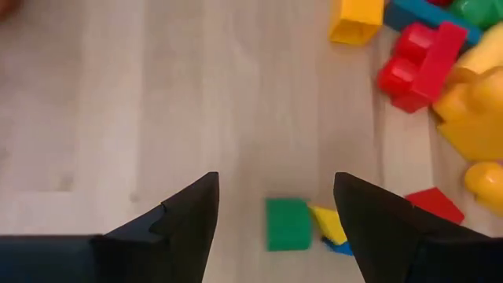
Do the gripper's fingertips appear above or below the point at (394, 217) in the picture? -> above
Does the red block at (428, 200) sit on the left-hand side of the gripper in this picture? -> no
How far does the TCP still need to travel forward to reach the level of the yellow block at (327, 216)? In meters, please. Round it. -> 0.05 m
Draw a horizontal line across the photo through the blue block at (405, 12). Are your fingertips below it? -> yes
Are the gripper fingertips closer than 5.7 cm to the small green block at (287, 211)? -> no
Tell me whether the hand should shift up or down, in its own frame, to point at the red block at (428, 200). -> down
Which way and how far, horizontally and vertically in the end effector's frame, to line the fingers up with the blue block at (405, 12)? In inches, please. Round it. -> right 4 in and up 3 in
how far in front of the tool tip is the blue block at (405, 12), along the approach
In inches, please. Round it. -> 5 in
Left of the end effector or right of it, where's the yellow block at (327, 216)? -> right
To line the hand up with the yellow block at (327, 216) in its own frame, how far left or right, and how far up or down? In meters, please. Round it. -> right 0.04 m and down 0.05 m
